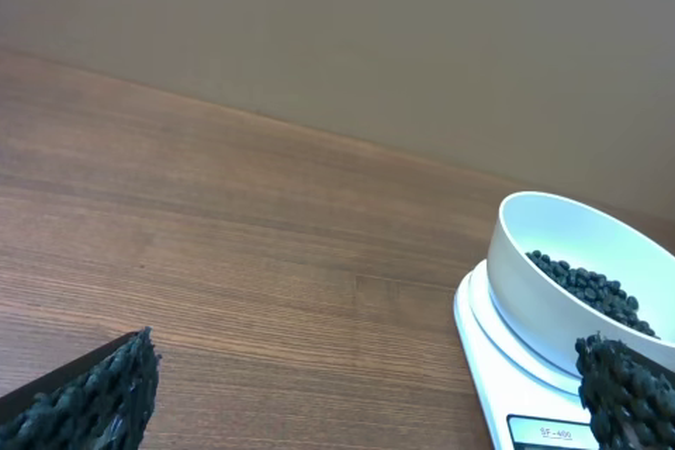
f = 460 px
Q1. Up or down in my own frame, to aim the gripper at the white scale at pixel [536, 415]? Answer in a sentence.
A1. In the gripper's own frame, pointing straight at the white scale at pixel [536, 415] requires the gripper to move down.

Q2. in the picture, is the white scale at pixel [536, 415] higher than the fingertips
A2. No.

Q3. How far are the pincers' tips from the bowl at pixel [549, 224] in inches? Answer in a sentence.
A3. Measured at the fingertips, my distance to the bowl at pixel [549, 224] is 13.3 inches.

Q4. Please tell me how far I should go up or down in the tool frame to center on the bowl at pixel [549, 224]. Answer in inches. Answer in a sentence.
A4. The TCP, moving up or down in the gripper's frame to center on the bowl at pixel [549, 224], needs to go 4.9 inches down.

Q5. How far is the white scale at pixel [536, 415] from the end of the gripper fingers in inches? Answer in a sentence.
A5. The straight-line distance between the gripper tips and the white scale is 9.4 inches.

